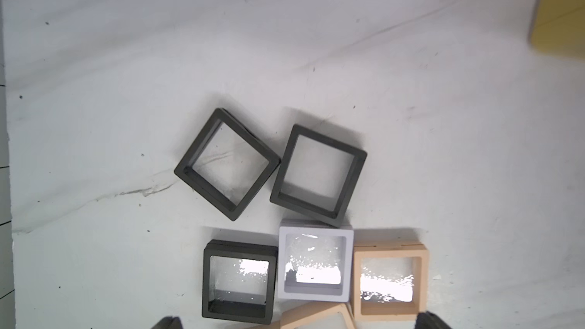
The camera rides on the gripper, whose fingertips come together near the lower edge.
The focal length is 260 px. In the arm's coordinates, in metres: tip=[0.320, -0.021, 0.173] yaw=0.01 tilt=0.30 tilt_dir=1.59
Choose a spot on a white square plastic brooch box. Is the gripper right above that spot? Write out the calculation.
White square plastic brooch box: pixel (315, 247)
Spot straight below the gripper: (290, 208)
Gap right in the picture ≈ 0.025 m
Gap up in the picture ≈ -0.041 m
Picture right, in the arm's axes = (cos(yaw), sin(yaw)) = (cos(0.01), sin(0.01)) = (1.000, 0.010)
Picture up, in the arm's axes = (-sin(yaw), cos(yaw)) = (-0.010, 1.000)
Move = gap right * picture right + gap up * picture up = 0.025 * (1.000, 0.010) + (-0.041) * (-0.010, 1.000) = (0.025, -0.041) m
New position = tip + move = (0.320, -0.021) + (0.025, -0.041) = (0.345, -0.062) m
Length of the move = sqrt(0.025^2 + (-0.041)^2) = 0.048 m
Lined up (within 0.02 m)? 0.048 >= 0.02, so no
